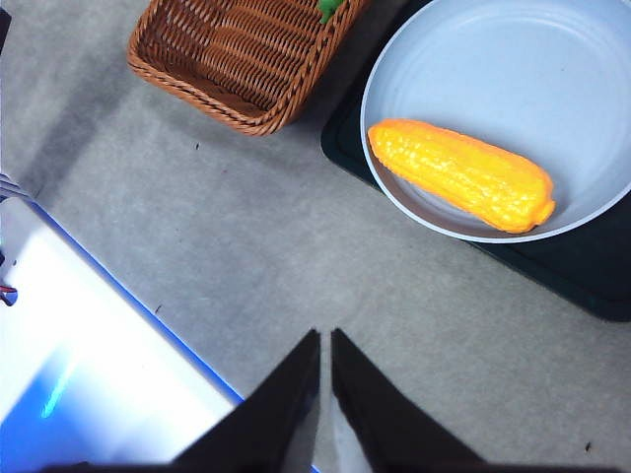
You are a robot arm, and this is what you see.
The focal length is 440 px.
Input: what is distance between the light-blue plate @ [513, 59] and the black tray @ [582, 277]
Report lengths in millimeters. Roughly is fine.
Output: ~167 millimetres
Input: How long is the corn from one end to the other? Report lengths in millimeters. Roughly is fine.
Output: ~136 millimetres
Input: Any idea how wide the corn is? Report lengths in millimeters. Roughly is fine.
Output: ~46 millimetres
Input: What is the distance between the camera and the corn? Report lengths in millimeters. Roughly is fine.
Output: ~292 millimetres
